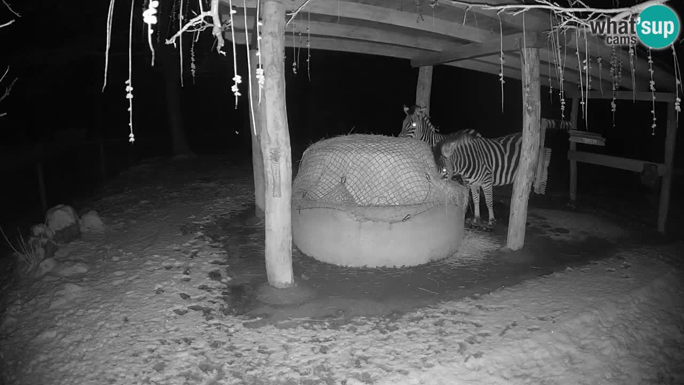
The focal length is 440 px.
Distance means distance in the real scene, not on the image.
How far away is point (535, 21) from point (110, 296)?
5.58 m

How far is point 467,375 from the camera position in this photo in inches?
128

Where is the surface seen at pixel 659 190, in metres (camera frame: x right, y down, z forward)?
(6.84, -0.04, 9.48)

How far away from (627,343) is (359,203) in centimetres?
299

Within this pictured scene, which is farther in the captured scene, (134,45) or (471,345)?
(134,45)

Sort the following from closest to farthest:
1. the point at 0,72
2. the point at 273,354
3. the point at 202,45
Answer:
the point at 273,354
the point at 0,72
the point at 202,45

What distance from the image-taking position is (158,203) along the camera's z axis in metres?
8.18

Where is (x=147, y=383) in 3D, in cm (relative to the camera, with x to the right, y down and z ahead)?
(-138, 136, 314)

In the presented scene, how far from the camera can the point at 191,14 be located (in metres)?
11.1

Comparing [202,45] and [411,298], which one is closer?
[411,298]

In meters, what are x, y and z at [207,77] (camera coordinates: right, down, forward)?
(-7.59, -6.50, 24.84)

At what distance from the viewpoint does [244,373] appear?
328cm

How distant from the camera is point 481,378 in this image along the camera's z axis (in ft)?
10.5

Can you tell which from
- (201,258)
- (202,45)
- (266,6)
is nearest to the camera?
(266,6)

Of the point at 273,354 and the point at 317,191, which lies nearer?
the point at 273,354

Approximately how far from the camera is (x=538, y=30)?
5281 millimetres

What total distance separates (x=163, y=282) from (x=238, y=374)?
78.1 inches

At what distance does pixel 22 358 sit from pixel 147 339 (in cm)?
96

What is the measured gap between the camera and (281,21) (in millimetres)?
4309

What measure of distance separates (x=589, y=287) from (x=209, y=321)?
393 cm

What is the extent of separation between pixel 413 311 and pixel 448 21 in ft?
11.9

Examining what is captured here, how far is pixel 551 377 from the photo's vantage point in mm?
3229

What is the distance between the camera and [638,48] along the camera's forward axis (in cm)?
568
